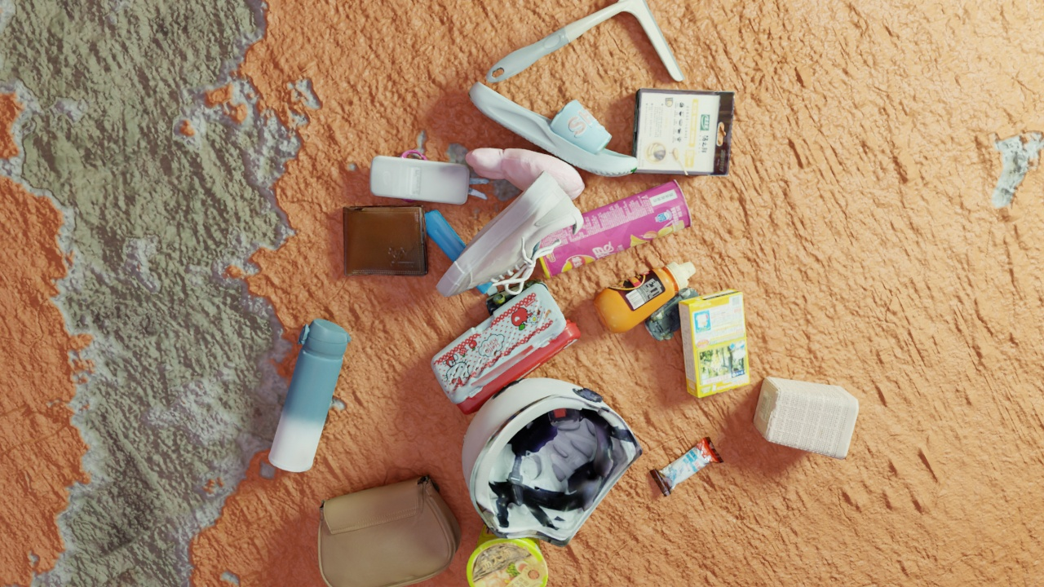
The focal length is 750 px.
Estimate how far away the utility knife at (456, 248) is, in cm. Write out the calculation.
Opposite edges: (425, 213), (491, 294)
Real size across the view: about 14.9 cm
Size in pixels = sqrt((491 - 425)^2 + (294 - 213)^2) = 104 px
Distance = focal length * real size / size in pixels = 750 * 14.9 / 104 = 107.5 cm
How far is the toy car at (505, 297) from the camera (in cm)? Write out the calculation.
Opposite edges: (486, 309), (541, 280)
Real size across the view: about 8.8 cm
Size in pixels = sqrt((541 - 486)^2 + (309 - 280)^2) = 62 px
Distance = focal length * real size / size in pixels = 750 * 8.8 / 62 = 106.5 cm
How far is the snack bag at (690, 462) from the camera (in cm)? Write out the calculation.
Opposite edges: (657, 484), (715, 448)
Real size across the view: about 10.1 cm
Size in pixels = sqrt((715 - 657)^2 + (484 - 448)^2) = 68 px
Distance = focal length * real size / size in pixels = 750 * 10.1 / 68 = 111.4 cm
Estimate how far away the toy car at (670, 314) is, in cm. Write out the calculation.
Opposite edges: (651, 335), (699, 294)
Real size across the view: about 9.0 cm
Size in pixels = sqrt((699 - 651)^2 + (335 - 294)^2) = 63 px
Distance = focal length * real size / size in pixels = 750 * 9.0 / 63 = 107.1 cm
